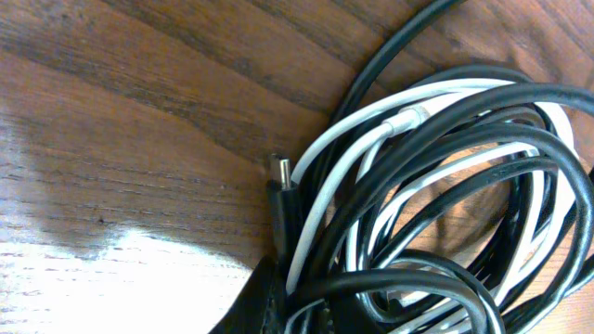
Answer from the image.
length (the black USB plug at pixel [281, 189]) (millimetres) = 26
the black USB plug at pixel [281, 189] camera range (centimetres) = 7.5
